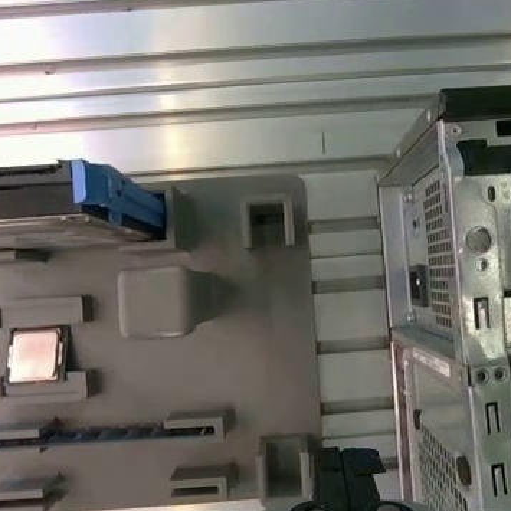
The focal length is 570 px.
Query: I'd like the distance from the camera to the processor chip at <36, 349>.
Result: 14.0 in
Query: How wide is the processor chip at <36, 349>, so I know how far to open the claw?
Result: 1.4 in
